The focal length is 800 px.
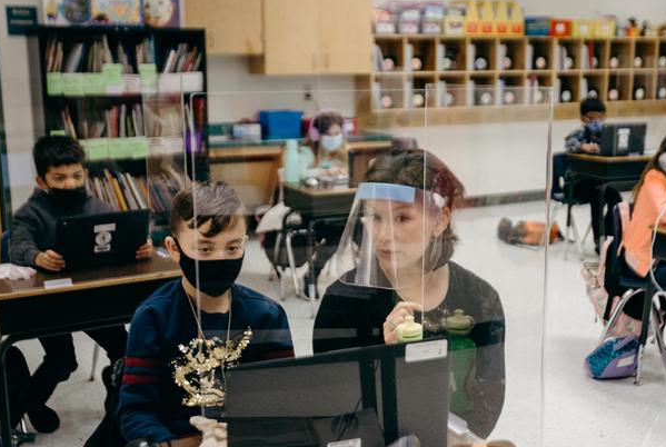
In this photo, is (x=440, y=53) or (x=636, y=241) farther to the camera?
(x=440, y=53)

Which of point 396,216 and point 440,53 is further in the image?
point 440,53

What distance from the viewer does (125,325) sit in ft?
9.84

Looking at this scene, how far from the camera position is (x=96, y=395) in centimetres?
359

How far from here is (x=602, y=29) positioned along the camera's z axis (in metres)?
8.38

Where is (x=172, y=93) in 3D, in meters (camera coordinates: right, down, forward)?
(-0.98, -0.80, 5.03)

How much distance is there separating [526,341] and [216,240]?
2.24 ft

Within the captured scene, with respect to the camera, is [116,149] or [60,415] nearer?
[60,415]

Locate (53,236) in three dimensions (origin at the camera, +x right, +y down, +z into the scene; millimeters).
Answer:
(-1016, 47, 2992)

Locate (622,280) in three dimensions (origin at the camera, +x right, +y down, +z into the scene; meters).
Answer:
(1.35, 0.27, 3.67)

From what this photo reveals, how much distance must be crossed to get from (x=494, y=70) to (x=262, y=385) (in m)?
7.20

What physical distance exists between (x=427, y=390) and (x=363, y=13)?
20.2 ft

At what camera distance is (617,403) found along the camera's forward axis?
3423mm

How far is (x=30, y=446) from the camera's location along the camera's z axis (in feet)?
10.3

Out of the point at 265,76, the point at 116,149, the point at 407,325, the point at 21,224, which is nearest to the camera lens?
the point at 407,325

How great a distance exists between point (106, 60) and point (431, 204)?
4.01 meters

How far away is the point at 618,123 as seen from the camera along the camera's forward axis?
6.03 metres

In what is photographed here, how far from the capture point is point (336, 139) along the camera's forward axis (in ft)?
10.5

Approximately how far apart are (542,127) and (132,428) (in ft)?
3.44

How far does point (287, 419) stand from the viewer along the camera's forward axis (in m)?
1.22

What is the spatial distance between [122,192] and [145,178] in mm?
448

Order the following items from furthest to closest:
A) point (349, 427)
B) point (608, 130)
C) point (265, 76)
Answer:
point (265, 76)
point (608, 130)
point (349, 427)

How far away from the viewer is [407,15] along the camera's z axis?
24.5ft
